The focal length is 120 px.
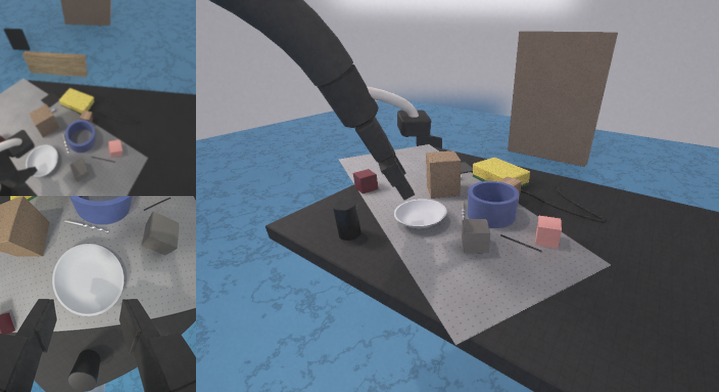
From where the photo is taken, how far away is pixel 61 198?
168 millimetres

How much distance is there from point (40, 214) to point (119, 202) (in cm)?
11.1

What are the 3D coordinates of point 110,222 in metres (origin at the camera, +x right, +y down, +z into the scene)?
(0.020, -0.104, 0.160)

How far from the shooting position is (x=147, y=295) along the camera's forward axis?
165mm

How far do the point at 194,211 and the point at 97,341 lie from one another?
0.960 ft

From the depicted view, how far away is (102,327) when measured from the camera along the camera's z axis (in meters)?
0.173

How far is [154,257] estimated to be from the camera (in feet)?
0.530

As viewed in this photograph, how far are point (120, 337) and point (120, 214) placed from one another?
17.4 centimetres

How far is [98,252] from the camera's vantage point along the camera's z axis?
15.5 cm

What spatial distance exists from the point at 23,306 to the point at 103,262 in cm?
14.9

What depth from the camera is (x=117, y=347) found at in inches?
6.80

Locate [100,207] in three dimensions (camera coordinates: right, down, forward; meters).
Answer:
(0.006, -0.101, 0.120)

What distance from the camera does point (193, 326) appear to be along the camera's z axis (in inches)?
41.00

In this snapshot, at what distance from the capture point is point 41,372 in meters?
0.187

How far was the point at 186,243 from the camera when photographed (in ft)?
0.508

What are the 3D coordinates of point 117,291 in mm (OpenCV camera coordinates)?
(24, -4, 153)

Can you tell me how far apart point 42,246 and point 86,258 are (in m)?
0.073
